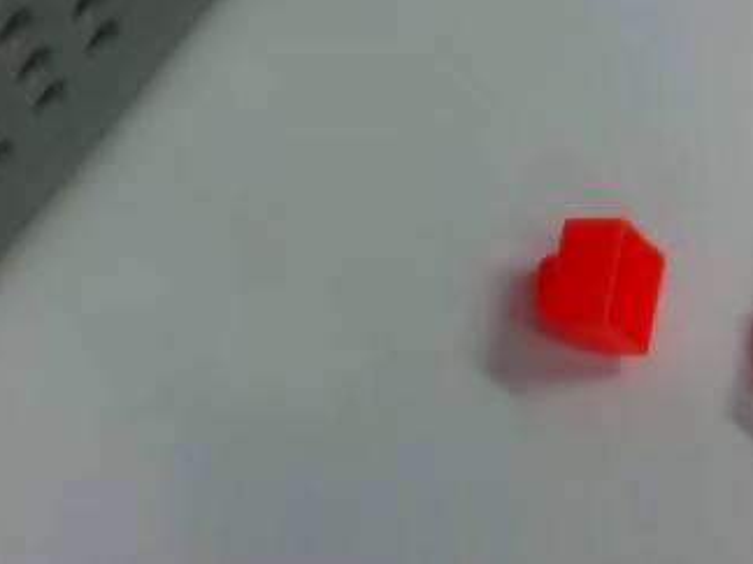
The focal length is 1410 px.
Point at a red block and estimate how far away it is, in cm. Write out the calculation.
Pixel: (593, 293)
Edges: (583, 347), (608, 220)
Size in pixels = √((608 - 583)² + (347 - 220)²) = 129 px
Physical size ≈ 1.9 cm
Depth = focal length · physical size / size in pixels = 1410 · 1.9 / 129 = 20.8 cm
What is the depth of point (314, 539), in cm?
20.4
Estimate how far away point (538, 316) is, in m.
0.21
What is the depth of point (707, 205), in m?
0.21
